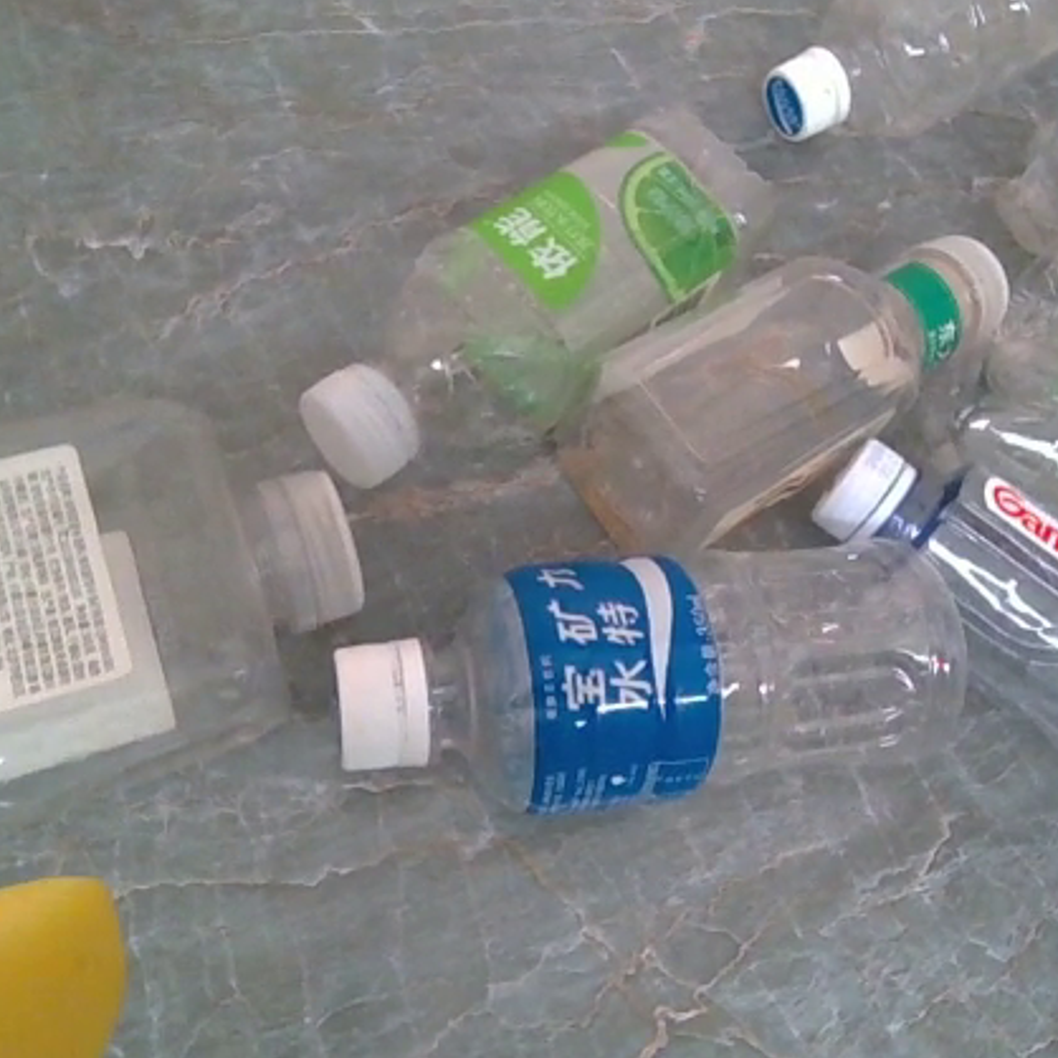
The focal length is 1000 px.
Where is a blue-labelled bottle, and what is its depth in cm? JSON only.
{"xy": [596, 684], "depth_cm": 22.8}
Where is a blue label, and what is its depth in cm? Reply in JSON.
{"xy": [618, 631], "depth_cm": 23.3}
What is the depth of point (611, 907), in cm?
26.9
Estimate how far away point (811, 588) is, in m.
0.26
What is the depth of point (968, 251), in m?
0.34
